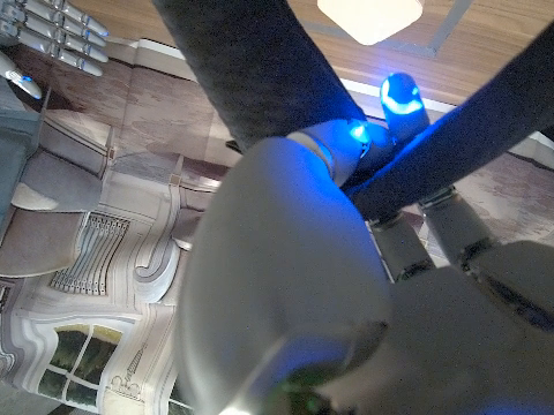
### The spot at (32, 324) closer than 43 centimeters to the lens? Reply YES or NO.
NO

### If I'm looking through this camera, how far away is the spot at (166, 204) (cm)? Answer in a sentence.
That's 68.9 centimeters.

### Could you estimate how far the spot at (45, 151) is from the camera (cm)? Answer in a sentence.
I'd estimate 68.9 centimeters.

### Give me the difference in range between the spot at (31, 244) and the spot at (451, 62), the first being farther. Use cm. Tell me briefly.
Roughly 30.1 centimeters farther from the camera.

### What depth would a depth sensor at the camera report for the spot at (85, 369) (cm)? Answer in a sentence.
The spot at (85, 369) sits about 71.2 centimeters away.

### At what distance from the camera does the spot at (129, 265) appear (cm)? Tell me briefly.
66.0 centimeters from the camera.

